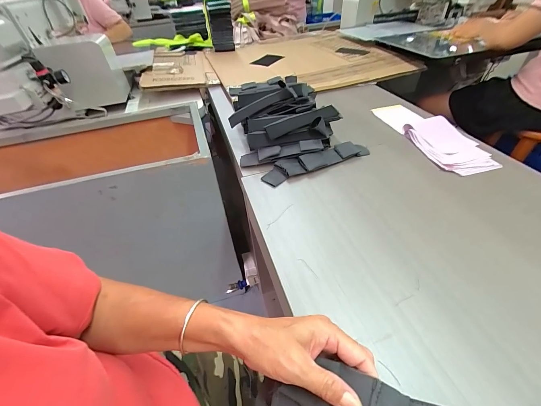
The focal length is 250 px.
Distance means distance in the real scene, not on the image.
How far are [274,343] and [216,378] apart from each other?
0.21 m

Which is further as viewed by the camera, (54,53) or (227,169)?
(227,169)

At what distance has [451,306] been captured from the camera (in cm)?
34.4

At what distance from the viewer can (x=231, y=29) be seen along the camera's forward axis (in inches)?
54.63

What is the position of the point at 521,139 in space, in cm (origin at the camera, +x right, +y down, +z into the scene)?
(95.0, -24.0, 95.3)

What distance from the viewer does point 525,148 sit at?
965mm

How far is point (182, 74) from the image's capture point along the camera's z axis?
1133 millimetres

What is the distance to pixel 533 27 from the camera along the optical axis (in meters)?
0.77

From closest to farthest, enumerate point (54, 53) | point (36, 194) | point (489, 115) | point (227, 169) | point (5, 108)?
point (36, 194), point (5, 108), point (54, 53), point (489, 115), point (227, 169)

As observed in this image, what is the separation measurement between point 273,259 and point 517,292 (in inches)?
13.82

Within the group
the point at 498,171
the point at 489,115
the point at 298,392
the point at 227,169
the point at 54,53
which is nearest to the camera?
the point at 298,392

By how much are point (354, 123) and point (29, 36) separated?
1.11 metres

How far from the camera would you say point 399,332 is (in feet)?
1.07

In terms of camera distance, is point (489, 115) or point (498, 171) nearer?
point (498, 171)

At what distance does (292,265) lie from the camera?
407 millimetres

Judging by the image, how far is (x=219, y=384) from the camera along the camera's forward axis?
13.93 inches

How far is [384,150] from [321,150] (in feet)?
0.53

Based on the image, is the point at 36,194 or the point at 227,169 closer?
the point at 36,194

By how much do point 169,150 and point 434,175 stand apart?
91.0 cm

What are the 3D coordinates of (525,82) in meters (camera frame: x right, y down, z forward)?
(0.914, -0.433, 0.904)

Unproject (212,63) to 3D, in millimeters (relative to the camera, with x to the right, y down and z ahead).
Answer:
(-315, -759, 1365)

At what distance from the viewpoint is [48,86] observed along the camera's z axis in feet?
2.61

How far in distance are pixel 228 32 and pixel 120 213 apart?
1.23 metres
